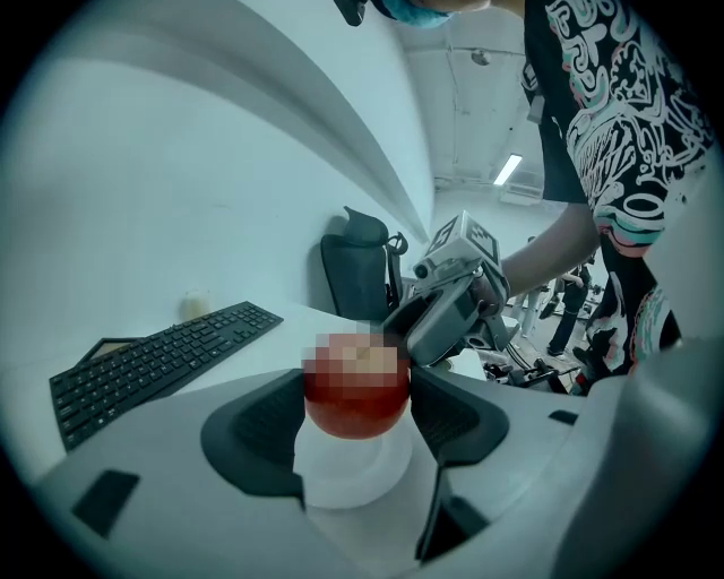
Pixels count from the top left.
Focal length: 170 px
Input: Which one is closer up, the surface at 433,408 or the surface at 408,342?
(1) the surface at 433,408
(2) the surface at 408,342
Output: 1
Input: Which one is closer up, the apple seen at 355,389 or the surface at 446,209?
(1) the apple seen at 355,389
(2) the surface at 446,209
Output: 1
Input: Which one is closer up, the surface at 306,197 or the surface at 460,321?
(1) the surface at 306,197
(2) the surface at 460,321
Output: 2
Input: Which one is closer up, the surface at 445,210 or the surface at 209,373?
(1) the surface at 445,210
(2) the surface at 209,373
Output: 2
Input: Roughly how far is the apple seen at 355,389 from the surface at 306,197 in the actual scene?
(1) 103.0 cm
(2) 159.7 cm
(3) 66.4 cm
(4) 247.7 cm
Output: 3
